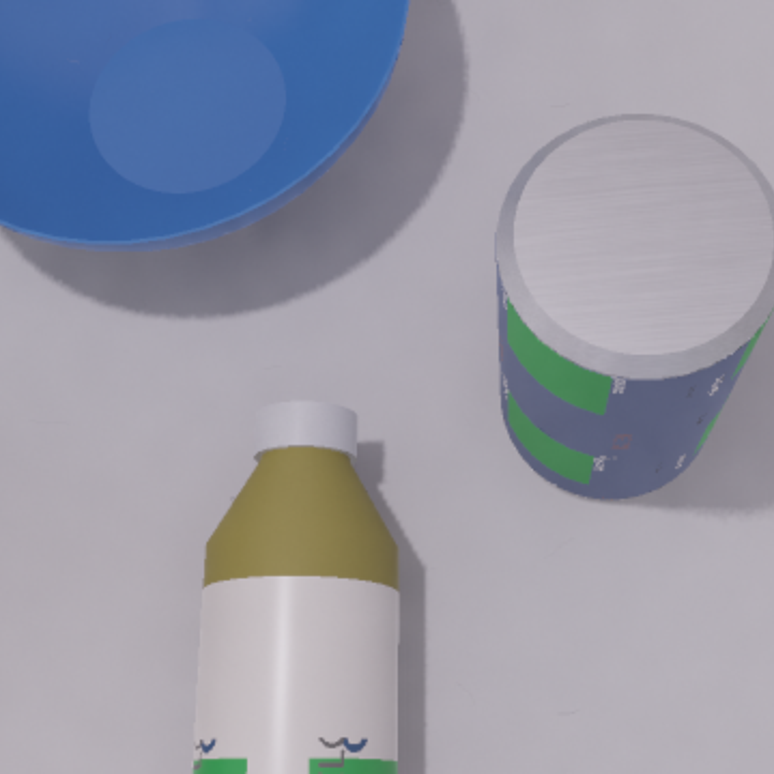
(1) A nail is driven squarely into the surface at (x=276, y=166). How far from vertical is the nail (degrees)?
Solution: Around 42 deg.
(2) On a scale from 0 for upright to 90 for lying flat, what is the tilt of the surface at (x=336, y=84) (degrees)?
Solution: Around 45 deg.
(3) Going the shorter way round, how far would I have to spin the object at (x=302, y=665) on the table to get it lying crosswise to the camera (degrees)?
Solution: Around 89 deg.
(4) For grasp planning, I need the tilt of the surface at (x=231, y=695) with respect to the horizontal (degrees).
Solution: Around 30 deg.
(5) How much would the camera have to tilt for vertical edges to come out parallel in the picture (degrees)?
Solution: Around 71 deg.
